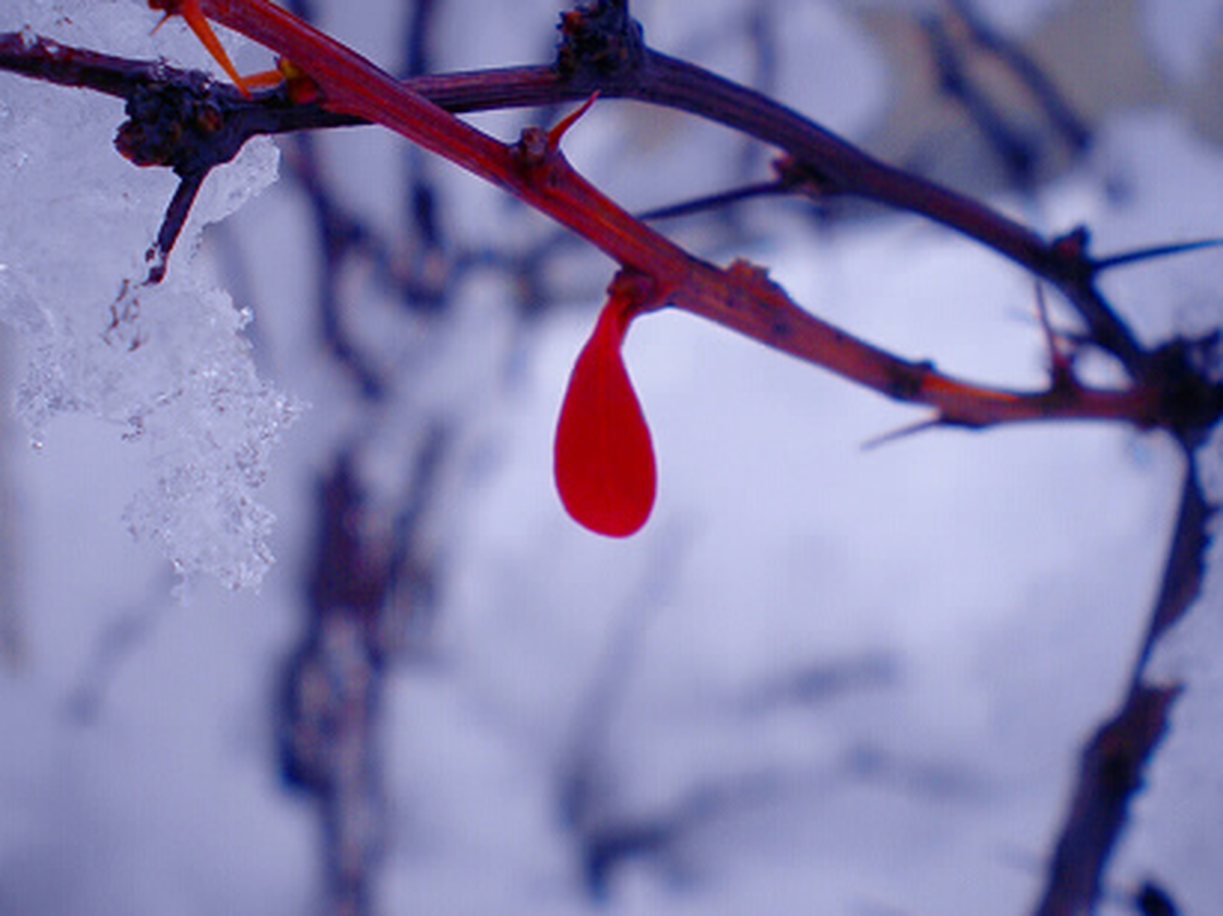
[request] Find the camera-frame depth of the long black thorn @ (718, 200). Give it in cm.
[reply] The estimated depth of the long black thorn @ (718, 200) from the camera is 9.6 cm.
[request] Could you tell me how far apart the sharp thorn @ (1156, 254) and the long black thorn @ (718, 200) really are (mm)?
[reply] As the crow flies, the sharp thorn @ (1156, 254) to the long black thorn @ (718, 200) is 32 mm.
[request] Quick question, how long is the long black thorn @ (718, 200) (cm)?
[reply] Along its longest axis, the long black thorn @ (718, 200) measures 1.2 cm.
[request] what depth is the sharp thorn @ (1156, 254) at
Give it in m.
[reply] Along the camera's viewing axis, the sharp thorn @ (1156, 254) is 0.096 m out.
